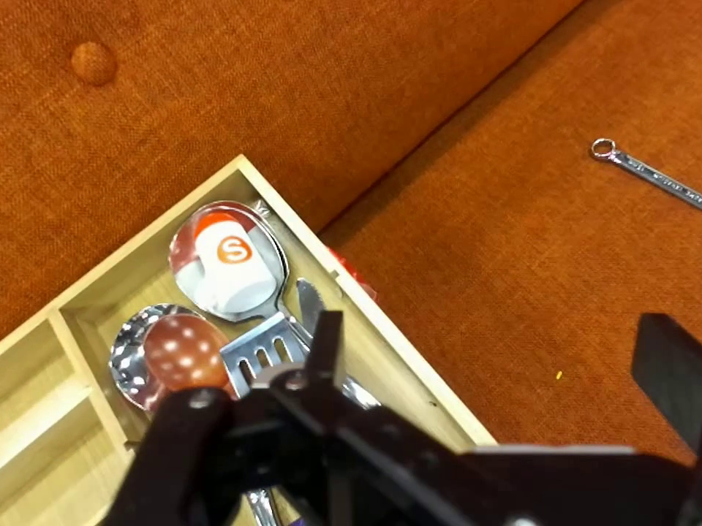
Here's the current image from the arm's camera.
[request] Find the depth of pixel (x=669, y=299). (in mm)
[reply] ~387 millimeters
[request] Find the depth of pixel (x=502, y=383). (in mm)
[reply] ~394 millimeters
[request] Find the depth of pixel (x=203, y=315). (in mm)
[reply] ~327 millimeters
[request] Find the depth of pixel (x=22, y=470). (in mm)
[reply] ~317 millimeters
